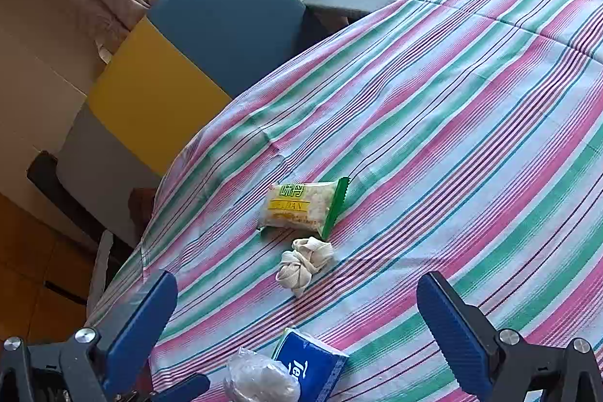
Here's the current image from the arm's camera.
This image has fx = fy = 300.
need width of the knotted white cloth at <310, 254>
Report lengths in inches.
~1.2 inches
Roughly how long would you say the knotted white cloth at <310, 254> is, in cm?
~5.2 centimetres
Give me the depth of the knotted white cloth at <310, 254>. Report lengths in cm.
~25.5 centimetres
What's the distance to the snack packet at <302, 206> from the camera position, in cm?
~28.9 centimetres
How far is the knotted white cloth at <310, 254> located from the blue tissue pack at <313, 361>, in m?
~0.097 metres
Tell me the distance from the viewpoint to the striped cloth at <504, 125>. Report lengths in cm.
~20.6 centimetres
